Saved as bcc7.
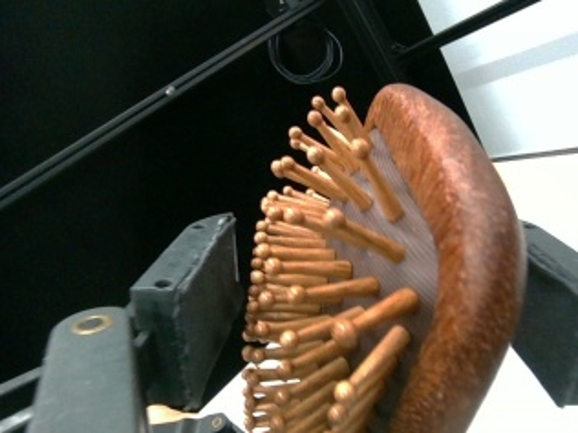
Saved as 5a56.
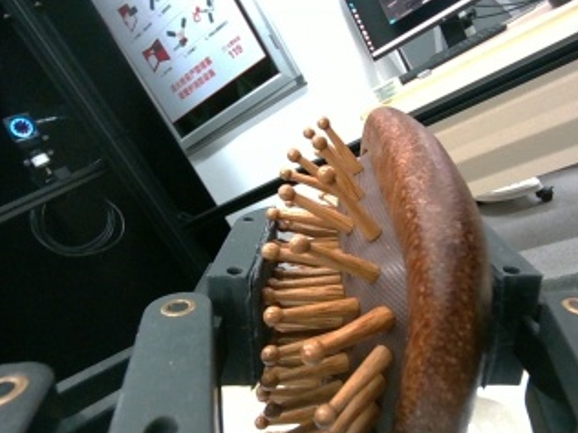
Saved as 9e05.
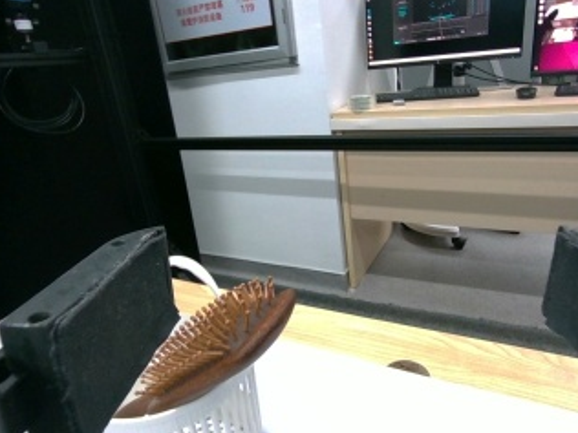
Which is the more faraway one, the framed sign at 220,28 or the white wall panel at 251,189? The white wall panel
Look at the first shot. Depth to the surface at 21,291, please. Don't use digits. One hundred fourteen centimetres
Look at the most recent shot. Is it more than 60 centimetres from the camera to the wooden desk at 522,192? Yep
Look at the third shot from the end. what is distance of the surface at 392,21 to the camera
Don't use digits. One hundred thirty-five centimetres
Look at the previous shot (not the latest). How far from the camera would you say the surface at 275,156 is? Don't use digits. One hundred forty-nine centimetres
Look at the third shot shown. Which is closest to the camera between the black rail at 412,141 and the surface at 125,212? The black rail at 412,141
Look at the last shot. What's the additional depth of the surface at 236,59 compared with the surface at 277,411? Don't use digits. One hundred thirteen centimetres
